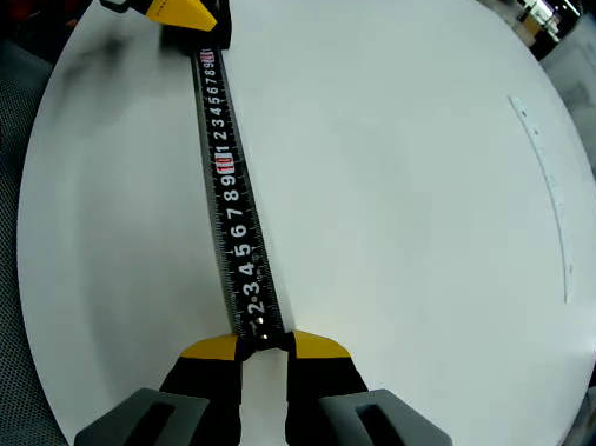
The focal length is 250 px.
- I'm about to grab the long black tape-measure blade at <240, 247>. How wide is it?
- 0.023 m
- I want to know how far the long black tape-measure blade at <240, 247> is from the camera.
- 0.118 m
